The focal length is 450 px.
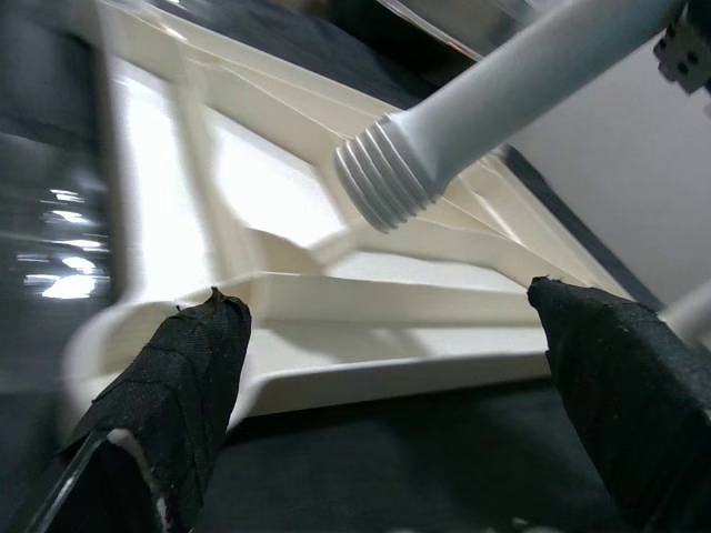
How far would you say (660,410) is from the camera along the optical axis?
6.5 cm

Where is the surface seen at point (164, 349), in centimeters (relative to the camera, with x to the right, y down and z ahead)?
(-3.2, 1.3, 7.3)

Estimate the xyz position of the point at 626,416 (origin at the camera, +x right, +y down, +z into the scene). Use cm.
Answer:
(4.2, 2.4, 7.2)

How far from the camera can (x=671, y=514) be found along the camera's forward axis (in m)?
0.064

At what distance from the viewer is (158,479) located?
6.2 cm

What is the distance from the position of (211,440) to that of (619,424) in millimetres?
68

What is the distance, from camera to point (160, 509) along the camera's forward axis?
0.064m

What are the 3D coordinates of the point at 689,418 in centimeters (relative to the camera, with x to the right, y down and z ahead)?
(4.4, 2.0, 6.1)

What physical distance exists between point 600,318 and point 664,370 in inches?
0.63

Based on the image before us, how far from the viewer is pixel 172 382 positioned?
67mm

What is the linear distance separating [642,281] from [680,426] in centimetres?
88.1

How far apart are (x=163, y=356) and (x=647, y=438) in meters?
0.075

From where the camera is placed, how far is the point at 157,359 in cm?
7.1

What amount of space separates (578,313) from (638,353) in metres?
0.017

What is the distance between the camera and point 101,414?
0.060 meters

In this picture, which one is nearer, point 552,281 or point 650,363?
point 650,363

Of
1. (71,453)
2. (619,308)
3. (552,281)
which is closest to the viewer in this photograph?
(71,453)

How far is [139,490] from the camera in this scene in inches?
2.36

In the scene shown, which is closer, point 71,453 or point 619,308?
point 71,453

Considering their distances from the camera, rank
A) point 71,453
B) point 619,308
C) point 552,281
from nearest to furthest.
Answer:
point 71,453, point 619,308, point 552,281

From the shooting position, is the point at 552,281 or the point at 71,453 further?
the point at 552,281

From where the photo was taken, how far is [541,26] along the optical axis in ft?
0.567
